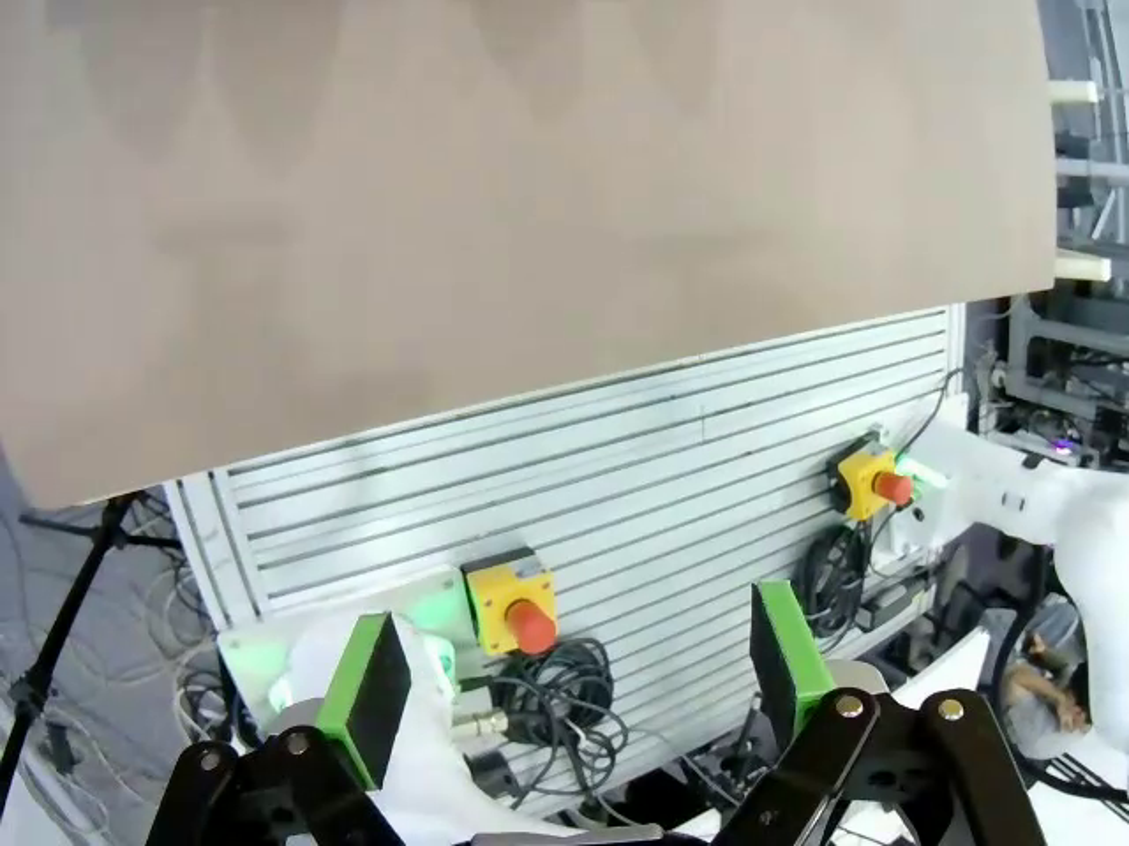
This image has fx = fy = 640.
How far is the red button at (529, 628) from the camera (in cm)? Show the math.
Physical span ≈ 5.1 cm
Edge pixels: (509, 608), (549, 647)
Span in pixels = √((549 - 509)² + (647 - 608)²) = 56 px
Distance = focal length × physical span / span in pixels = 640 × 5.1 / 56 = 58.3 cm
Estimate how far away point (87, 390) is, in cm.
30.6
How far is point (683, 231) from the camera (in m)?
0.452
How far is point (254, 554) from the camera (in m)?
0.516
